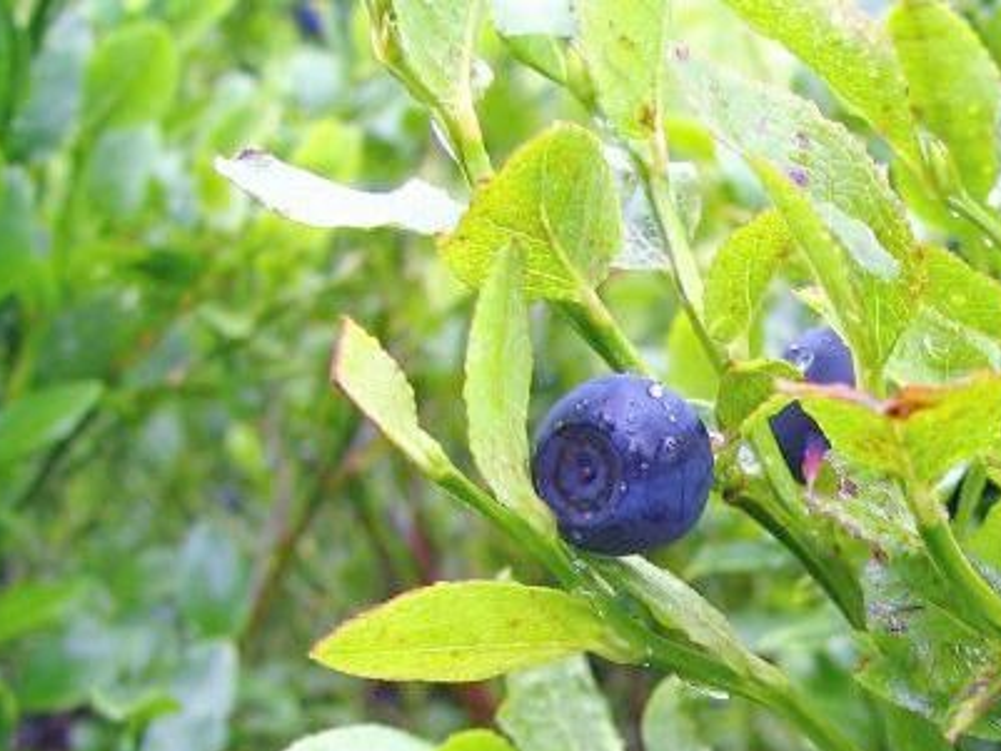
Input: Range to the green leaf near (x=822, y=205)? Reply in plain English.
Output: The green leaf near (x=822, y=205) is at a depth of 124 millimeters.
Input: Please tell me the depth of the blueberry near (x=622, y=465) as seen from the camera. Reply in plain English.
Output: In camera coordinates, the blueberry near (x=622, y=465) has a depth of 129 millimeters.
